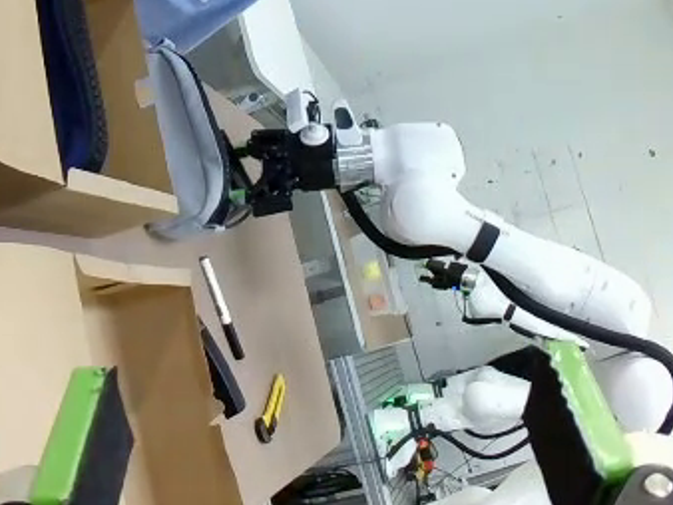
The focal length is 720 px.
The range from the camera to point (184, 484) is 60.0 centimeters.
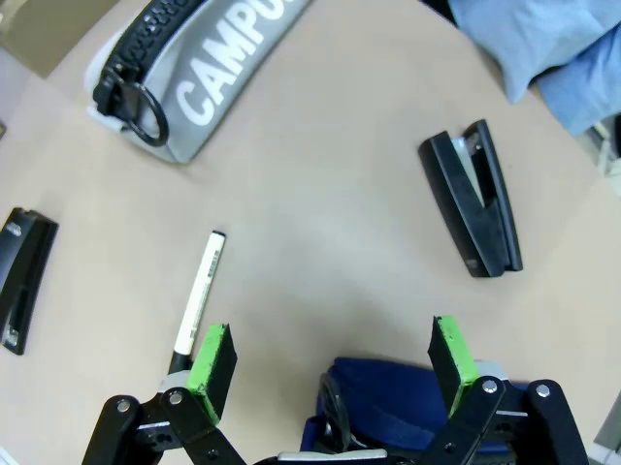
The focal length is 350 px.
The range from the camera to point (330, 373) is 23.3 centimeters.
